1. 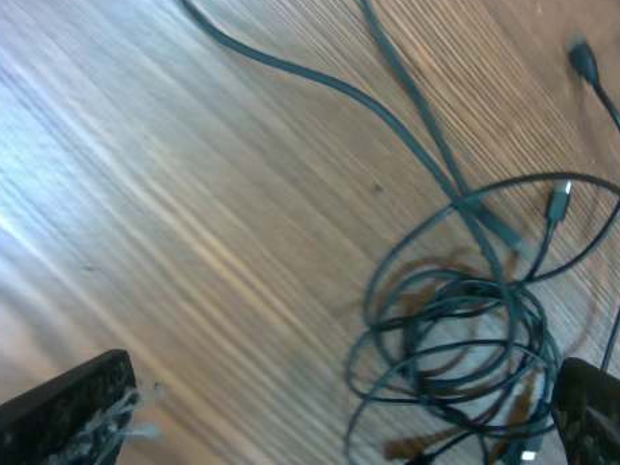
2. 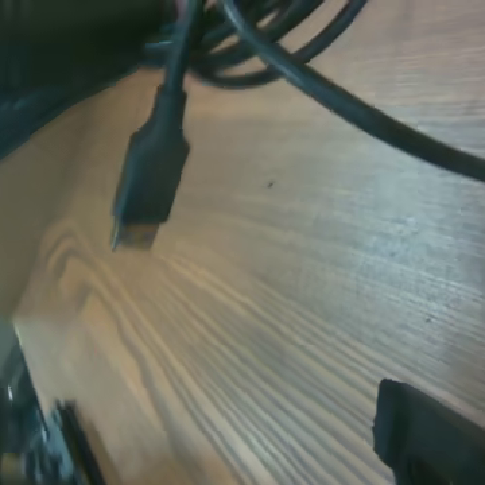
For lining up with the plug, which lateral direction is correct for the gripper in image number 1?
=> Right.
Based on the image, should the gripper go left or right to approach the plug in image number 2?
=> Left.
